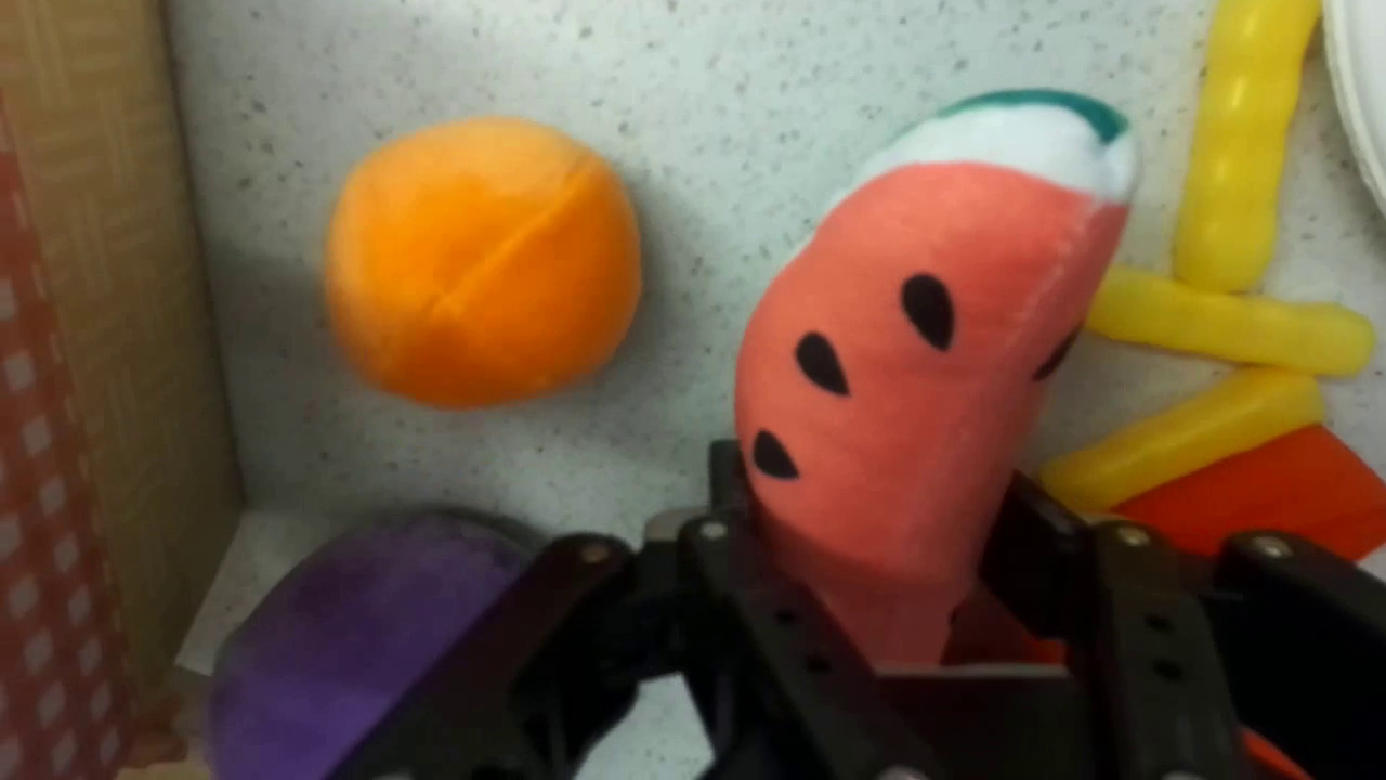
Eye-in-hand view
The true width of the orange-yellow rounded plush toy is 5 centimetres.
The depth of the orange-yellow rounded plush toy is 13 centimetres.
